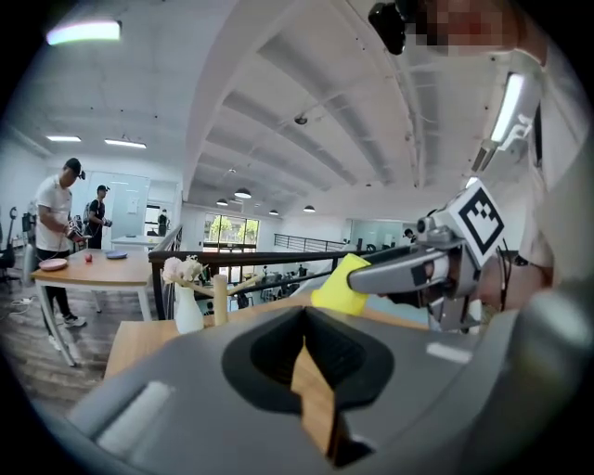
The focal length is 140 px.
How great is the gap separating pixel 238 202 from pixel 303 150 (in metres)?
4.193

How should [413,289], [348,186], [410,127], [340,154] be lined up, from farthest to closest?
1. [348,186]
2. [340,154]
3. [410,127]
4. [413,289]

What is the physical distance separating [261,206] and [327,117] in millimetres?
5093

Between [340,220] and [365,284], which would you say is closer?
[365,284]

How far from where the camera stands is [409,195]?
4.477 meters

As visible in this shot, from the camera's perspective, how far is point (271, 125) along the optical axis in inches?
107.83

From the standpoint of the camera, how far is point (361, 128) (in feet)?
8.347

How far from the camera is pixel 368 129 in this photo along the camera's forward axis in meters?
2.511

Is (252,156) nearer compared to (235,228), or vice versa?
(252,156)

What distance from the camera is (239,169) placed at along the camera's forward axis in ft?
16.405

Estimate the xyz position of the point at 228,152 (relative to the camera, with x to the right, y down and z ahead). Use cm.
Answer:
(-235.0, -274.0, 383.6)

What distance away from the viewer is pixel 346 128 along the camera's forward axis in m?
2.466

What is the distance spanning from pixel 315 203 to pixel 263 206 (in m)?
2.592

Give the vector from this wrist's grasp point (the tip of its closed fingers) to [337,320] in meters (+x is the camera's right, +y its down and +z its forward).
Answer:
(0.015, 0.000, -0.030)

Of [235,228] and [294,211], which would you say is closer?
[235,228]

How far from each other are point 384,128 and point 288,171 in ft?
11.348

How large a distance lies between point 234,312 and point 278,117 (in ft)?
12.222

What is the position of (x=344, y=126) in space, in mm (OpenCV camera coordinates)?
(910, -2317, 2416)

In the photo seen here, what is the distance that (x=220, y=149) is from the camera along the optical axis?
363.2cm

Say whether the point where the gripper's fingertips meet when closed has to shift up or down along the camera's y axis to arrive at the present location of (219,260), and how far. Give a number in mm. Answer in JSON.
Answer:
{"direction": "down", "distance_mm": 72}

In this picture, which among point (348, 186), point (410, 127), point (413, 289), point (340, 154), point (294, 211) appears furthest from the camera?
point (294, 211)

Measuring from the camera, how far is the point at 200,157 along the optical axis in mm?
3850

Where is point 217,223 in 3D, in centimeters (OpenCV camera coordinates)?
(-400.8, -66.2, 610.6)

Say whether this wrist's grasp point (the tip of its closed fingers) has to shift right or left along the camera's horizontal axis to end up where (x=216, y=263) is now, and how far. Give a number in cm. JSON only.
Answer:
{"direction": "left", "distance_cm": 45.8}

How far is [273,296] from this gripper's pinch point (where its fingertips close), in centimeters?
652.5

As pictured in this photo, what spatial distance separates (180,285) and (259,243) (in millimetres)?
6534

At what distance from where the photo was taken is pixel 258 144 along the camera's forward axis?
3.477 metres
